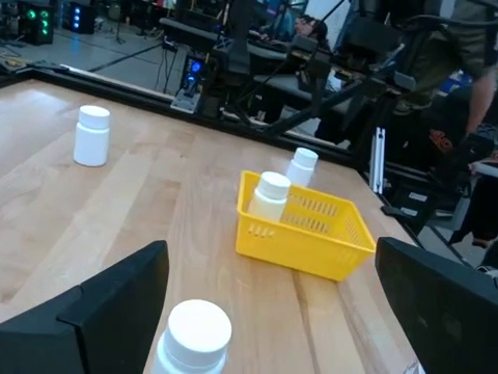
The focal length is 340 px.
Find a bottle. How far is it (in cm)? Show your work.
Position in the image: (191, 348)
Edges: (163, 334), (227, 346)
Span in the image = sqrt((227 - 163)^2 + (346 - 334)^2) = 65 px
Actual span ≈ 3.4 cm
Depth = focal length * actual span / span in the image = 340 * 3.4 / 65 = 17.8 cm
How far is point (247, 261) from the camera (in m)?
0.351
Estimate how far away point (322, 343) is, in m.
0.286
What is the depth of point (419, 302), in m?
0.084
